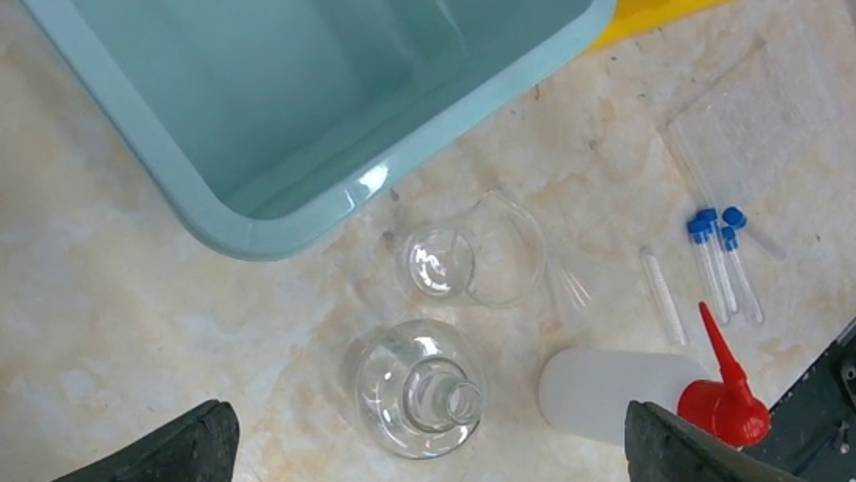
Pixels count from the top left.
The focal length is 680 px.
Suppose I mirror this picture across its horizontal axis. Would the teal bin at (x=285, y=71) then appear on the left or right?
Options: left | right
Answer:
left
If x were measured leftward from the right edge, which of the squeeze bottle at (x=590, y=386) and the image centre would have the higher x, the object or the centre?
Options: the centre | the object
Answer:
the centre
